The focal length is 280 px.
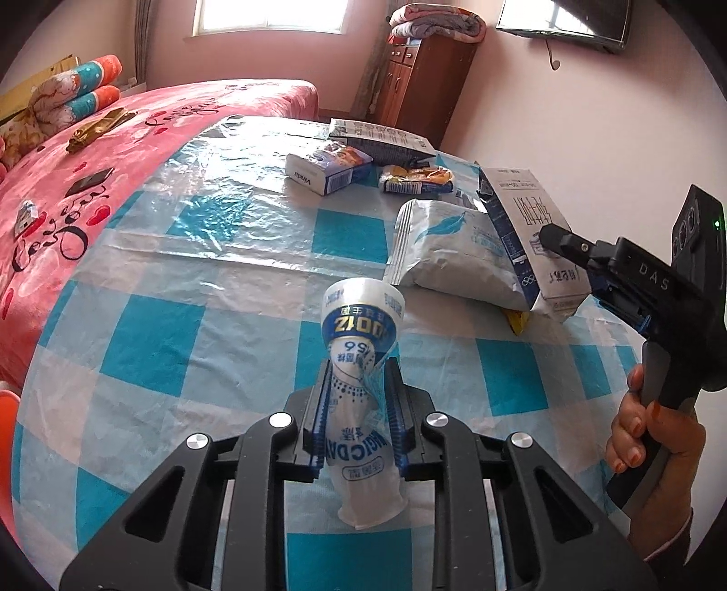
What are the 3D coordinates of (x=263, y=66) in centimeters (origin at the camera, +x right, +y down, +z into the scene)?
(-85.9, -206.1, 173.6)

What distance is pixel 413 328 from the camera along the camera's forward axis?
16.9 centimetres

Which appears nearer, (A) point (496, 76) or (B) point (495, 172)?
(B) point (495, 172)

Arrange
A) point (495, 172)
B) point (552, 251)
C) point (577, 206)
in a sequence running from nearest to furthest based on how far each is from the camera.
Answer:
point (552, 251) < point (495, 172) < point (577, 206)

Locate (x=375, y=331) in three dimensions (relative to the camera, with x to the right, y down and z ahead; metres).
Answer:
(0.006, 0.012, 0.098)

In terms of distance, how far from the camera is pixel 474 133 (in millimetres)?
1090

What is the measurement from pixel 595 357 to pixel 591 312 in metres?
0.071

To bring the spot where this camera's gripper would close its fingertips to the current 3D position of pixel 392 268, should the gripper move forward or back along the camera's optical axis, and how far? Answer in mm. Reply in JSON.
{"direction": "forward", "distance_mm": 66}

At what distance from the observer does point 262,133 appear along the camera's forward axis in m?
0.305

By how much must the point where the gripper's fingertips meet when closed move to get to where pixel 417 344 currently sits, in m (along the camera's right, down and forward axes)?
(0.035, -0.007, 0.032)

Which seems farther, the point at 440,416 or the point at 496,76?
the point at 496,76

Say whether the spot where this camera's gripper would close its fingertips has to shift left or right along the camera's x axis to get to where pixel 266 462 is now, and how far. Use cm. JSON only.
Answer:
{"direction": "left", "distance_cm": 2.3}

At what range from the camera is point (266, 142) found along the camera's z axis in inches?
11.37

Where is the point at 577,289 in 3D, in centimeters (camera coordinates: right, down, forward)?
(15.1, -0.5, 14.9)

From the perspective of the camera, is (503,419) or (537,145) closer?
(503,419)

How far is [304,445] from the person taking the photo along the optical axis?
0.233 feet

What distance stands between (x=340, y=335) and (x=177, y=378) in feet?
0.291

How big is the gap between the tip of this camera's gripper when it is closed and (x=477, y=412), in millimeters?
77

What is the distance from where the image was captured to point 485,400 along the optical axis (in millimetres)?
147

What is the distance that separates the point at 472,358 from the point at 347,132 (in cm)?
27.0

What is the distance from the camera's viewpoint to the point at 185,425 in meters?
0.101

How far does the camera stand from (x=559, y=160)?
2.000 feet

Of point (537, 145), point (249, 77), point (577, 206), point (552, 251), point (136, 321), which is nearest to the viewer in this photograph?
point (136, 321)

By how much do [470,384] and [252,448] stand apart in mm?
131

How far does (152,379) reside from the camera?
108 millimetres

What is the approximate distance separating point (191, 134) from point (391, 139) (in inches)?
21.15

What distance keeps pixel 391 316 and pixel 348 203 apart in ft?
0.532
